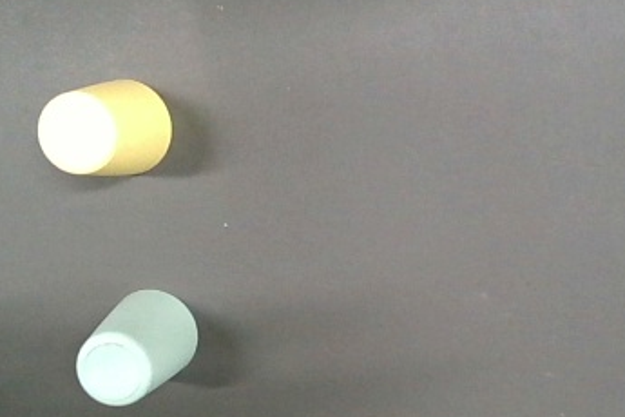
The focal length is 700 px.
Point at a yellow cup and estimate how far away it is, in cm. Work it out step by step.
Pixel: (111, 127)
Edge pixels: (105, 82), (105, 174)
Span in pixels = 174 - 82 = 92 px
Actual span ≈ 6.9 cm
Depth = focal length × actual span / span in pixels = 700 × 6.9 / 92 = 52.5 cm
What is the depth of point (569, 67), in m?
0.54
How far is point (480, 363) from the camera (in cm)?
58.2
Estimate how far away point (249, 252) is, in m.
0.57
